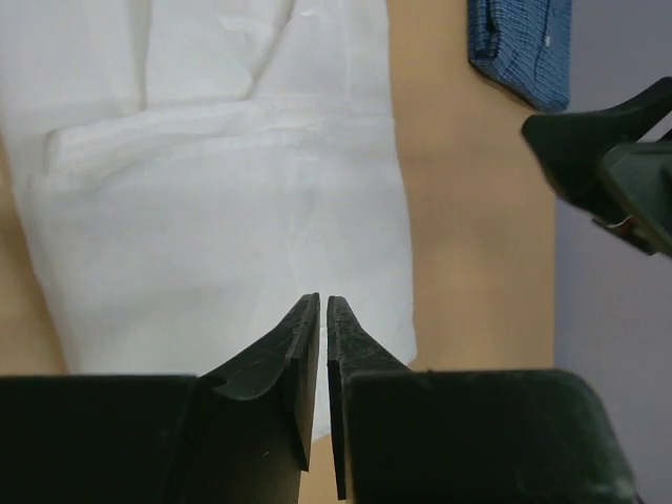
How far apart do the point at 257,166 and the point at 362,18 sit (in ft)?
0.533

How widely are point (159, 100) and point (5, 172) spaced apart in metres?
0.075

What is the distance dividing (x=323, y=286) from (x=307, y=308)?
0.168 meters

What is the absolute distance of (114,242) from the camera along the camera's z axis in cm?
19.7

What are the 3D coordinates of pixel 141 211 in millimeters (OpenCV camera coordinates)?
(-98, -23, 203)

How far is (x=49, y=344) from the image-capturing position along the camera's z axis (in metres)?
0.190

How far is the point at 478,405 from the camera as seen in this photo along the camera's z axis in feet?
0.105

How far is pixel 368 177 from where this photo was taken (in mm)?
328

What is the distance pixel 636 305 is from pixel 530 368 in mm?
198

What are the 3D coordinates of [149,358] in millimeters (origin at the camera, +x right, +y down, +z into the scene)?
(-100, 53, 215)

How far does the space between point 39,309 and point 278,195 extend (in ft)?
0.459

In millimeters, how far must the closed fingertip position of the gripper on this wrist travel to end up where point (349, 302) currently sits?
168

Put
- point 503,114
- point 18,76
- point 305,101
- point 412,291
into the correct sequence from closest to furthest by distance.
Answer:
point 18,76 → point 305,101 → point 412,291 → point 503,114

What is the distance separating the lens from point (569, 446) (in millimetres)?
30

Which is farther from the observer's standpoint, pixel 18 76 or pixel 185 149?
pixel 185 149

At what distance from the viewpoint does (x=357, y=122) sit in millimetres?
318

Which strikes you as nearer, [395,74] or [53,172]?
[53,172]

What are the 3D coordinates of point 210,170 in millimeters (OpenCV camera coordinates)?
(-71, -48, 226)

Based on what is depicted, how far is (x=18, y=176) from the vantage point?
0.586ft

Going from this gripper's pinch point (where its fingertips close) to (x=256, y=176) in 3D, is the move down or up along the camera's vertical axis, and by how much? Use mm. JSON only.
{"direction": "up", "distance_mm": 65}

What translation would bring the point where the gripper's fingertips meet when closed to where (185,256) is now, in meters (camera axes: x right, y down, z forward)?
(-0.077, -0.017, 0.071)

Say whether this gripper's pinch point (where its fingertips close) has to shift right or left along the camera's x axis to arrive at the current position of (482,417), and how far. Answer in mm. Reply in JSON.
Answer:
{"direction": "right", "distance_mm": 17}

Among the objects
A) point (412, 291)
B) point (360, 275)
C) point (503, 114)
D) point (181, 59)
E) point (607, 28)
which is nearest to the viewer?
point (181, 59)

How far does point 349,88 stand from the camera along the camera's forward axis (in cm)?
31.0

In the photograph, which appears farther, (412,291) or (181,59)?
(412,291)

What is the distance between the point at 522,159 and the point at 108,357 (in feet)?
1.879

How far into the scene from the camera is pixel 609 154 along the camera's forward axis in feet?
0.640
